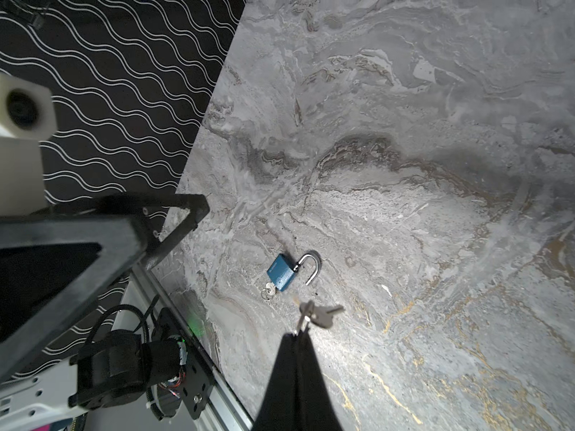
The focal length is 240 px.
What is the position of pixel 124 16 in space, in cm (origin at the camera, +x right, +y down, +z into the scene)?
(-32.0, -36.9, 47.8)

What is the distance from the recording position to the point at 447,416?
0.216 metres

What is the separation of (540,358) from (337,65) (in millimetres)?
387

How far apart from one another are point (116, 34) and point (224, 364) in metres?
0.609

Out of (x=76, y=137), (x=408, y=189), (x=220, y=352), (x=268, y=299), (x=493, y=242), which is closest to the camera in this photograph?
(x=493, y=242)

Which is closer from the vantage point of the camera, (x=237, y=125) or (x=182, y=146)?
(x=237, y=125)

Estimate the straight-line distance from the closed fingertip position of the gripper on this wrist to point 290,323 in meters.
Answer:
0.255

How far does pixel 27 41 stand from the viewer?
40.6cm

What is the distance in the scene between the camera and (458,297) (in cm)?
22.5

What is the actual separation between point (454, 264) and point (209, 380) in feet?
1.266

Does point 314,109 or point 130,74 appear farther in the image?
point 130,74

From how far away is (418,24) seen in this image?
0.295 m

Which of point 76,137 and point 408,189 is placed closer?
point 408,189

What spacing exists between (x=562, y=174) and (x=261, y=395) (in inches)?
15.96

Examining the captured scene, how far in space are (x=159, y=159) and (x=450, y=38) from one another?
0.613 meters

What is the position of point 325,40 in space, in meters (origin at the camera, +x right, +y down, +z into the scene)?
(0.062, -0.270, 0.387)

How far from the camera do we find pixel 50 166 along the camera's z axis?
476 millimetres

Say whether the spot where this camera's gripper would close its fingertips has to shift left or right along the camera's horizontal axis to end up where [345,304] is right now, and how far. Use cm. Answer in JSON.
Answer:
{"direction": "right", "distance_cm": 6.7}

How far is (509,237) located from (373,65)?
0.255m

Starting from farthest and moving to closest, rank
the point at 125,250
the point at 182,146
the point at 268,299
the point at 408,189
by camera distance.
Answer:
the point at 182,146 > the point at 268,299 > the point at 408,189 > the point at 125,250

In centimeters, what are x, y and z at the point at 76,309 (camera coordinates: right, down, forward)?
(-8.8, 3.7, 10.5)

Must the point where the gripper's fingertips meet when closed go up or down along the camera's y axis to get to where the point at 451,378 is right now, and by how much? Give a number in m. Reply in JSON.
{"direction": "down", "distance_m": 0.091}

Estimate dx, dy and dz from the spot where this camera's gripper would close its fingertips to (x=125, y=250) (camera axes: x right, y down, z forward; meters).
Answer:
(-0.071, -0.034, 0.011)

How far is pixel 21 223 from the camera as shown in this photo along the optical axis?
0.327 ft

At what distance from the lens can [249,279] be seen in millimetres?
394

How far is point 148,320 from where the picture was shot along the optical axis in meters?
0.542

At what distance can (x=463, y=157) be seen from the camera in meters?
0.242
